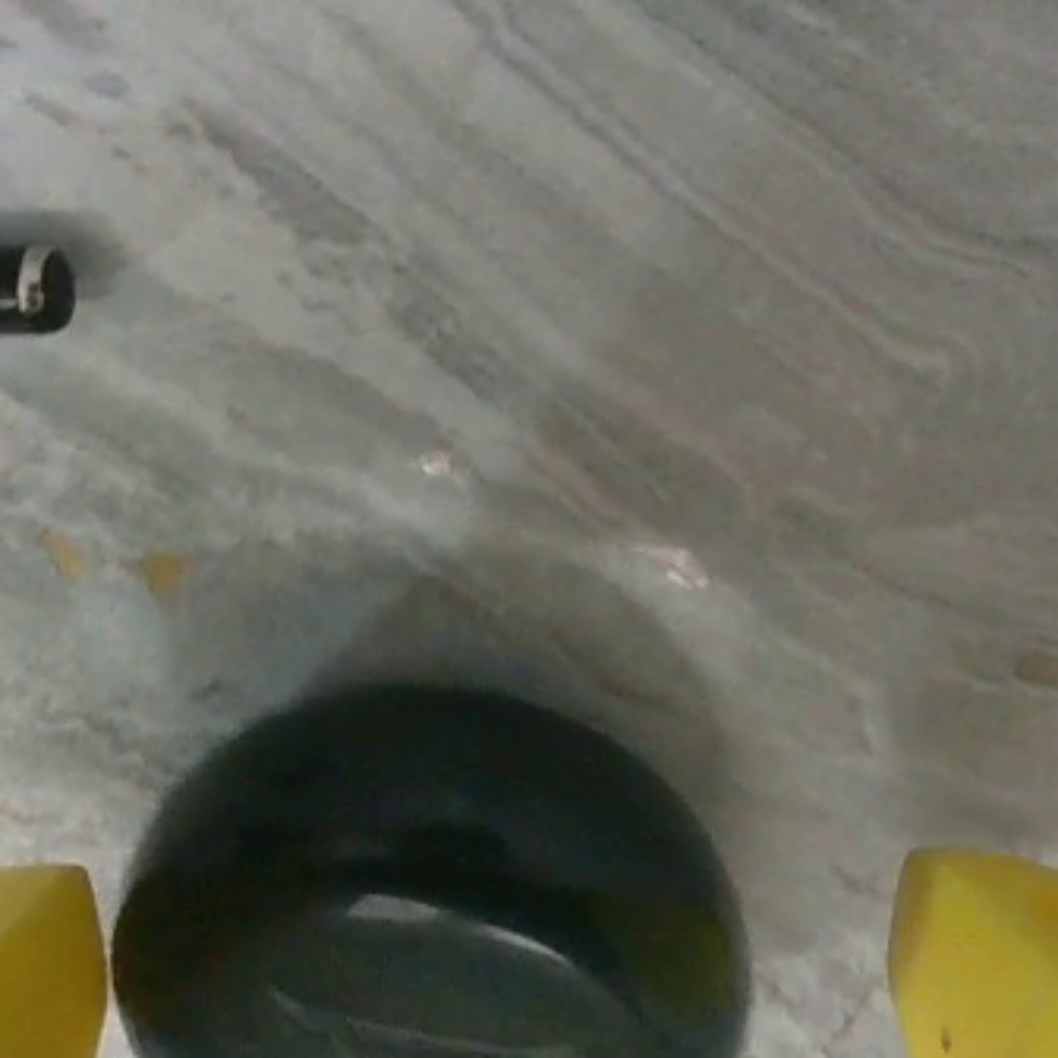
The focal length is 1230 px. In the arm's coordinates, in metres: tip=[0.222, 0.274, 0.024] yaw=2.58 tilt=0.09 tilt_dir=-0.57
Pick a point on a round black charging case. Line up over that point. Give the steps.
Round black charging case: pixel (432, 939)
Going straight down, the gripper lands at: (496, 917)
Offset right in the image ~ -0.003 m
Offset up in the image ~ 0.008 m
Image right, in the arm's axes = (cos(yaw), sin(yaw)) = (cos(2.58), sin(2.58)) = (-0.846, 0.533)
Image up, in the arm's axes = (-sin(yaw), cos(yaw)) = (-0.533, -0.846)
Move = offset right * image right + offset up * image up = -0.003 * (-0.846, 0.533) + 0.008 * (-0.533, -0.846) = (-0.002, -0.008) m
Target = tip + move = (0.222, 0.274) + (-0.002, -0.008) = (0.220, 0.266) m
Distance to move = sqrt((-0.002)**2 + (-0.008)**2) = 0.008 m
Lined up before moving (within 0.02 m)? 0.008 < 0.02, so yes
